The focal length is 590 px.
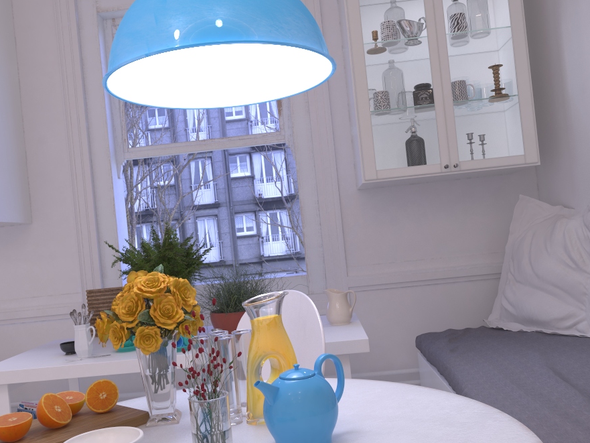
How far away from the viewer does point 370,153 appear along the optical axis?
2.80 meters

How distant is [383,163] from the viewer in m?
2.80

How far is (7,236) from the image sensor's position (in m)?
3.26

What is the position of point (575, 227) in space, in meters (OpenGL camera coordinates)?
(1.24, -0.03, -2.66)

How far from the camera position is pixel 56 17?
3.26m

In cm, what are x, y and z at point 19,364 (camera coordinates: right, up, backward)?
(-110, -57, -233)

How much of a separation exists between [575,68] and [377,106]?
2.82 ft

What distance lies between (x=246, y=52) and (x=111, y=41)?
2010 mm

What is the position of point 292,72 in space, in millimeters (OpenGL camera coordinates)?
(-8, 416, -1660)

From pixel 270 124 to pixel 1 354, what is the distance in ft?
6.46

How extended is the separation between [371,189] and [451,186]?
42 cm

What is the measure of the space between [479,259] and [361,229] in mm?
638

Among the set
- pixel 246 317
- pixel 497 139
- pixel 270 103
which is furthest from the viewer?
pixel 270 103

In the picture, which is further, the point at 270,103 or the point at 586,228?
the point at 270,103

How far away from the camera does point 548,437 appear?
4.62 ft

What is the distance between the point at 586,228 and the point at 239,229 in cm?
440

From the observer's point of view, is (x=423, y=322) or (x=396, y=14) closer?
(x=396, y=14)

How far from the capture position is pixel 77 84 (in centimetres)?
327

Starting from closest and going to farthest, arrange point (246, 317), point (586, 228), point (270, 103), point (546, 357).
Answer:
point (246, 317), point (546, 357), point (586, 228), point (270, 103)

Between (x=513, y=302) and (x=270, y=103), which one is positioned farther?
(x=270, y=103)

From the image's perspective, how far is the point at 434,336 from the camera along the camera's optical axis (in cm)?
284

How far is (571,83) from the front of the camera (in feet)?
8.72

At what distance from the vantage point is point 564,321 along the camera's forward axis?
257cm
